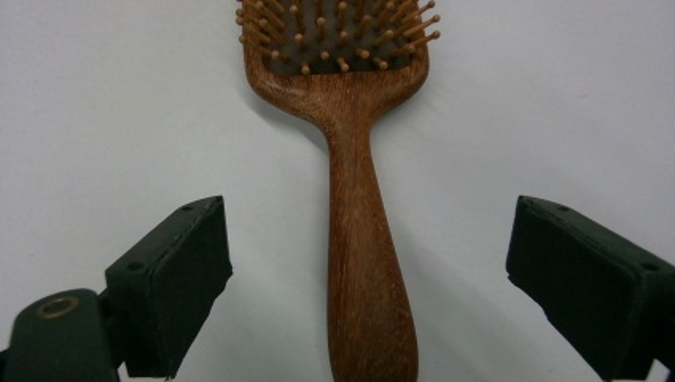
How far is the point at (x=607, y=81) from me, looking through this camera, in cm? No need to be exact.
18 centimeters
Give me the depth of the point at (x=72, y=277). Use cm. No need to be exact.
13 centimeters
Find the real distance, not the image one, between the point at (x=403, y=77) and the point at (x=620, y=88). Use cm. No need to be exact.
12 centimeters
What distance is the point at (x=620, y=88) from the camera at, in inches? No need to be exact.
7 inches
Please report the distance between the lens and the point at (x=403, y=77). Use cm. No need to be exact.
15 centimeters
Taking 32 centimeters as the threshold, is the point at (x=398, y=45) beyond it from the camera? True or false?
false
